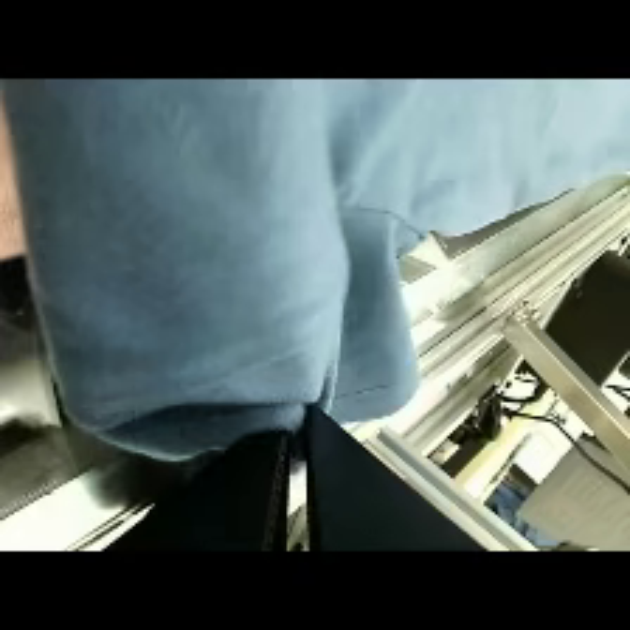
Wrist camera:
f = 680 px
Checking: how far is pixel (x=592, y=319) from my camera right now?
[A] 12.2 centimeters
[B] 60.4 centimeters
[C] 20.8 centimeters
[D] 35.4 centimeters
Answer: [B]
How far do you reckon pixel (x=465, y=274) is from pixel (x=77, y=445)?
[A] 50.7 centimeters
[B] 105.1 centimeters
[C] 24.5 centimeters
[D] 11.8 centimeters
Answer: [C]
Estimate the real-world distance between pixel (x=77, y=482) and pixel (x=527, y=262).
[A] 11.6 centimeters
[B] 59.1 centimeters
[C] 20.0 centimeters
[D] 34.3 centimeters
Answer: [D]
Let me know the depth of pixel (x=465, y=274).
[A] 227.8 centimeters
[B] 36.4 centimeters
[C] 67.1 centimeters
[D] 123.6 centimeters
Answer: [B]
what depth is pixel (x=29, y=397) at
[A] 15.5 centimeters
[B] 7.4 centimeters
Answer: [A]
